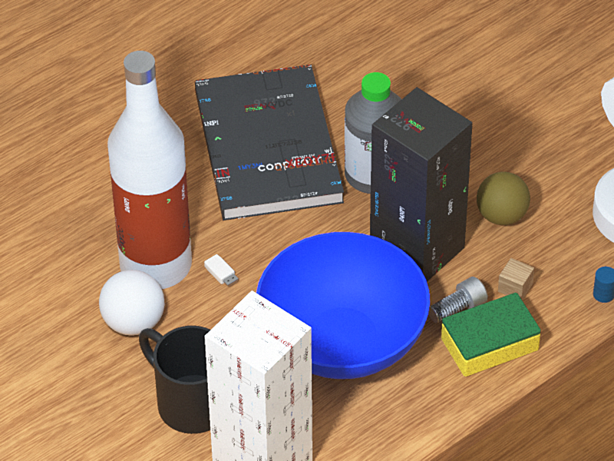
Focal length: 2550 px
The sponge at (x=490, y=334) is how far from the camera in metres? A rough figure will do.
The sponge at (x=490, y=334) sits about 2.6 m away.
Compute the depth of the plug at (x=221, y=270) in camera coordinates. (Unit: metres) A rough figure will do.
Its depth is about 2.7 m.
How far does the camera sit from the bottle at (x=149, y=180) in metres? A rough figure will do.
Around 2.5 m.
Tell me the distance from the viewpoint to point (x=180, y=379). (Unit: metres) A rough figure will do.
It's about 2.6 m away.
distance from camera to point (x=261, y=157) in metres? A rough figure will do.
I'd estimate 2.7 m.
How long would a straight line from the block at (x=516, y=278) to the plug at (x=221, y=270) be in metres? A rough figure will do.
Roughly 0.3 m in a straight line.
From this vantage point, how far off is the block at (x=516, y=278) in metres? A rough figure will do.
2.6 m or so.
